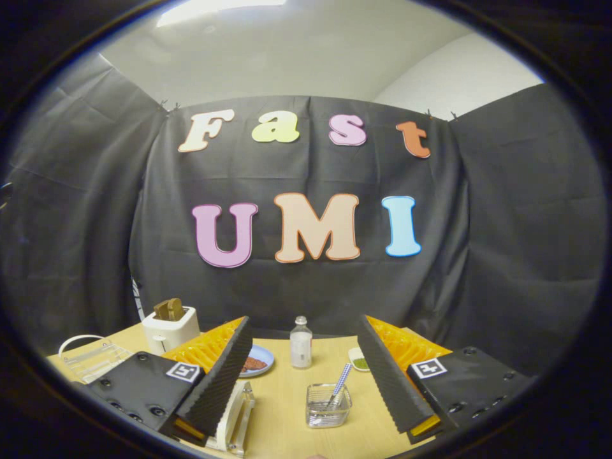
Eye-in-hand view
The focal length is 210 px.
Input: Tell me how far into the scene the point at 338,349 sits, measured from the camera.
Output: Depth: 60.6 centimetres.
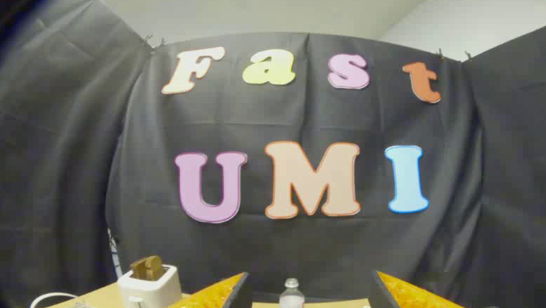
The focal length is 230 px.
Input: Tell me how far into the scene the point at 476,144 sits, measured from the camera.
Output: Depth: 81.7 centimetres.
